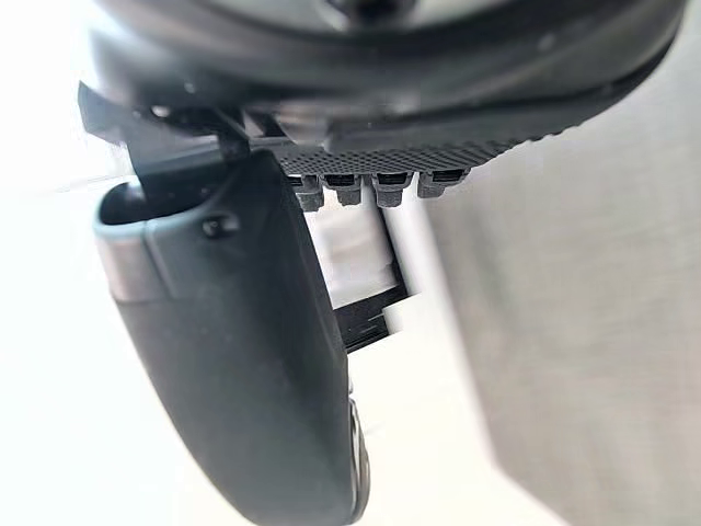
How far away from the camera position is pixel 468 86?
43 millimetres

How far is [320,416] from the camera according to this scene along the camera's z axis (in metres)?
0.062

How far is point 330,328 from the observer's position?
67 millimetres

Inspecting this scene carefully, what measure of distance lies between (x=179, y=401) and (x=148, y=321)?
1.6 centimetres

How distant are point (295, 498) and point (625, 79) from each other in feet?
0.333

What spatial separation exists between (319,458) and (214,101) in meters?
0.063

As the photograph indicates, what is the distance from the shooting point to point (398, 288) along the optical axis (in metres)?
0.953

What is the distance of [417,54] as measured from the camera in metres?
0.040

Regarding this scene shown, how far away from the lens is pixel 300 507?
69 millimetres

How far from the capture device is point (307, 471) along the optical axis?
2.49 inches

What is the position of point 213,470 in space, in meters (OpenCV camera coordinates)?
(-0.027, 0.038, 0.062)

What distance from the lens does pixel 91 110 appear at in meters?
0.048

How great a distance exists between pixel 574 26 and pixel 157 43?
0.051 metres

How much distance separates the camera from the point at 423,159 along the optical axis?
71 mm

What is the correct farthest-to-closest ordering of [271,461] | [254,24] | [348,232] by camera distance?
[348,232], [271,461], [254,24]

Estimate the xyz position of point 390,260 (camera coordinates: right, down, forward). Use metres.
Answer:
(0.091, -0.023, 0.895)

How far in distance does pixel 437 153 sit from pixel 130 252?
2.11 inches

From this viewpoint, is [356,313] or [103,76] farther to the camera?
[356,313]

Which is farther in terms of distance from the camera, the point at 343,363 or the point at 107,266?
the point at 343,363

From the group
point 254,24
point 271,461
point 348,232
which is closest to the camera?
point 254,24

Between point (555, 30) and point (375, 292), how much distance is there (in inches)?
31.75

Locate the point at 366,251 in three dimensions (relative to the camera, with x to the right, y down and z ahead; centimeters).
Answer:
(2.4, -4.4, 82.8)

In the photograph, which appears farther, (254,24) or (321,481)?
(321,481)
